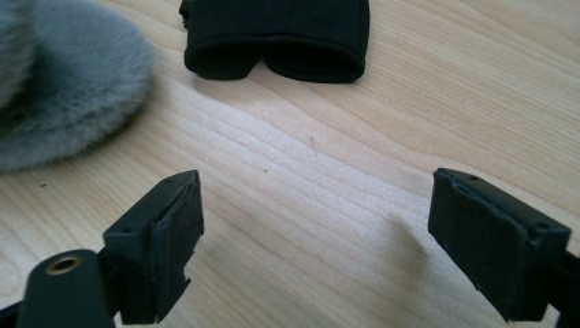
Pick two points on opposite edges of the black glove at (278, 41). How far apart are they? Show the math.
Real size ≈ 8.3 cm
Edge pixels: (188, 41), (367, 41)
Apparent size = 367 - 188 = 179 px
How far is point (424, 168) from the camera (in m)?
0.122
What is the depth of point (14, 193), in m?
0.114
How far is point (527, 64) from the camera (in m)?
0.150
